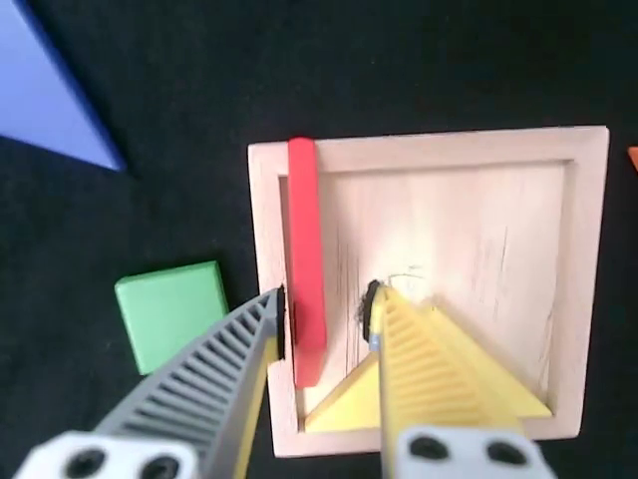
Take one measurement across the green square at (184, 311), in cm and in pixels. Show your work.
Real size ≈ 3.5 cm
Endpoints: (126, 328), (225, 300)
Apparent size = sqrt((225 - 126)^2 + (328 - 300)^2) = 103 px
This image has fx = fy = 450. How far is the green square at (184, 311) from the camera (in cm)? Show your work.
Depth = focal length * real size / apparent size = 450 * 3.5 / 103 = 15.3 cm
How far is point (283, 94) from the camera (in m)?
0.148
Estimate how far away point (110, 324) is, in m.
0.162
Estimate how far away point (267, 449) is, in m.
0.177
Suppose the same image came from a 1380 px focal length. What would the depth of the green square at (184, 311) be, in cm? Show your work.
Depth = focal length * real size / apparent size = 1380 * 3.5 / 103 = 46.9 cm
